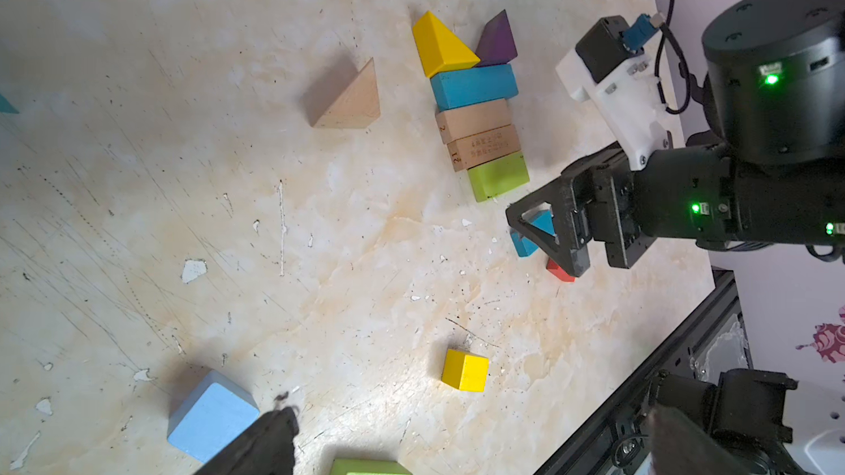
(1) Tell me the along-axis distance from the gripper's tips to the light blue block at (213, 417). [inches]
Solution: About 2.7 in along the axis.
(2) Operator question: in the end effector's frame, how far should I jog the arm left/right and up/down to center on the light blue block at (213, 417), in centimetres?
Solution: The gripper should go 12.9 cm left and 8.5 cm down.
